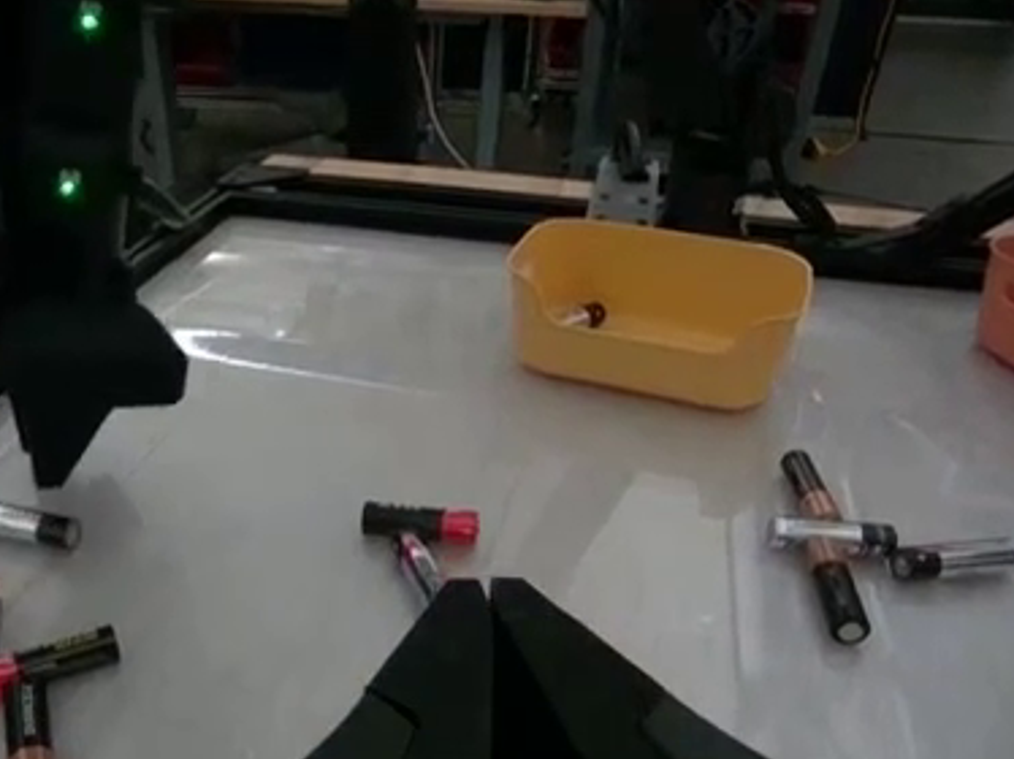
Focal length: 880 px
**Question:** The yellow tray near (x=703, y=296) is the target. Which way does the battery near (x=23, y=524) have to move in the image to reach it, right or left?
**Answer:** right

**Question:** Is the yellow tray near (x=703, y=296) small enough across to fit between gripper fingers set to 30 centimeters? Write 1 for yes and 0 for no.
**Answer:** 1

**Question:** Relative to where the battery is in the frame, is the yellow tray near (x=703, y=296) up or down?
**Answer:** up

